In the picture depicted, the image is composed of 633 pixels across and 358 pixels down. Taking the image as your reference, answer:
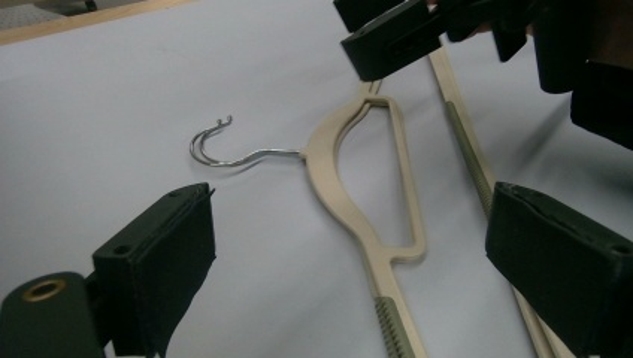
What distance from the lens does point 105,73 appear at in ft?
0.95

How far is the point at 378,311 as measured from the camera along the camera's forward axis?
0.519ft

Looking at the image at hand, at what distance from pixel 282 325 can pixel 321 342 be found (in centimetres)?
2.0

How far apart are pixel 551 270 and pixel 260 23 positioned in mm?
384

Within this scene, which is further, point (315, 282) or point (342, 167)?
point (342, 167)

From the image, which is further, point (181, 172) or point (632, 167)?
point (632, 167)

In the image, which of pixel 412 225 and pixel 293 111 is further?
pixel 293 111

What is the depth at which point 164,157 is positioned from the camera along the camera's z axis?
0.731 feet

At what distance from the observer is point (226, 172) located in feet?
0.71

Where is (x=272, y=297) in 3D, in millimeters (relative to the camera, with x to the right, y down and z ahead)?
(-21, 60, 161)

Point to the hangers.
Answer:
(329, 172)

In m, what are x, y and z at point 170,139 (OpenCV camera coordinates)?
(-0.106, -0.028, 0.236)

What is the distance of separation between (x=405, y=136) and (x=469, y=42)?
206mm

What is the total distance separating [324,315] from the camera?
0.16 metres

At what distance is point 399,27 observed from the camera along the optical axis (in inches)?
5.40

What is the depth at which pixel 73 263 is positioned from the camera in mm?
167

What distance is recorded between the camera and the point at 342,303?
0.16 meters

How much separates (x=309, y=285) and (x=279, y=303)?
0.02m
